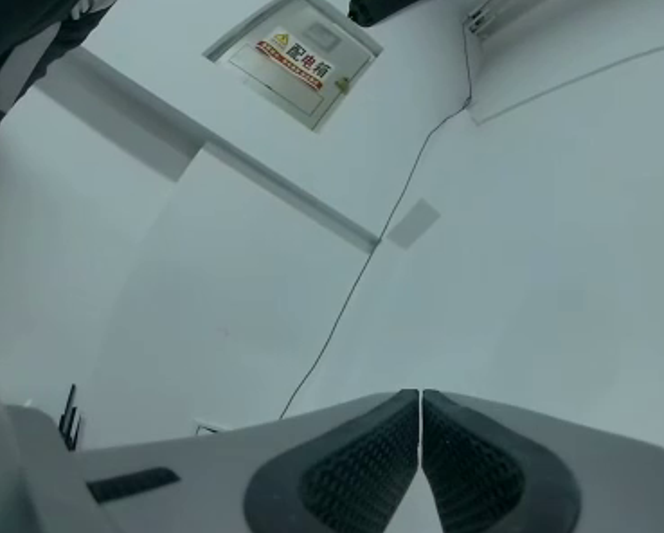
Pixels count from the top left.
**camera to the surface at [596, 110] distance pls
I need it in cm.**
About 43.5 cm

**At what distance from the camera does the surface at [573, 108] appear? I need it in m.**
About 0.514 m

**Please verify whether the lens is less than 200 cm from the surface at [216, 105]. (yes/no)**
Yes

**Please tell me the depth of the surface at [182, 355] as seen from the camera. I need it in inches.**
About 31.6 in

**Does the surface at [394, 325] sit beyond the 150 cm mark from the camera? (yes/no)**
No

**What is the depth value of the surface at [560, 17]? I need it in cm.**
About 68.5 cm

